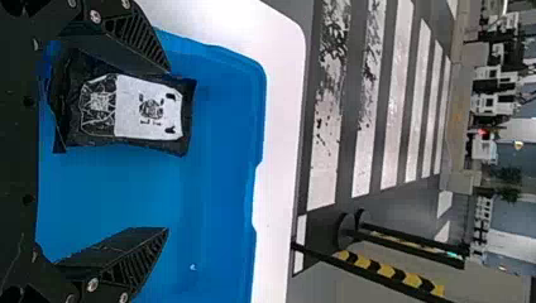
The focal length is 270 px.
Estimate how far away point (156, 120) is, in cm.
26.7
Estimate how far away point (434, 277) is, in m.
2.047
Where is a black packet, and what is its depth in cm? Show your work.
Pixel: (135, 116)
Edge pixels: (49, 100), (192, 103)
Apparent span = sqrt((192 - 49)^2 + (103 - 100)^2) = 143 px
Real span ≈ 13.0 cm
Depth = focal length * real span / apparent span = 270 * 13.0 / 143 = 24.5 cm
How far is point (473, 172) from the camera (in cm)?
635.7
